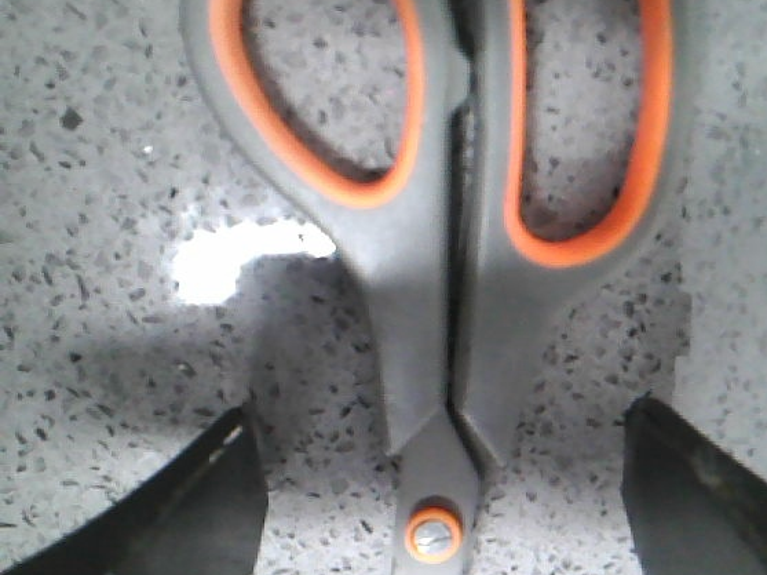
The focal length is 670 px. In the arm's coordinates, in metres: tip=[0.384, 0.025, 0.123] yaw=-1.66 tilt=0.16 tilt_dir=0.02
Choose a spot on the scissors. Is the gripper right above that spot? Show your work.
Scissors: at (463, 293)
Going straight down, the gripper lands at: (450, 441)
Offset right in the image ≈ 0.004 m
Offset up in the image ≈ 0.027 m
Image right, in the arm's axes = (cos(yaw), sin(yaw)) = (cos(-1.66), sin(-1.66)) = (-0.089, -0.996)
Image up, in the arm's axes = (-sin(yaw), cos(yaw)) = (0.996, -0.089)
Move = offset right × image right + offset up × image up = 0.004 × (-0.089, -0.996) + 0.027 × (0.996, -0.089) = (0.027, -0.006) m
Goal = tip + move = (0.384, 0.025) + (0.027, -0.006) = (0.411, 0.019) m
Distance to move = √(0.027² + (-0.006)²) = 0.028 m
Lined up (within 0.02 m)? 0.028 ≥ 0.02, so no
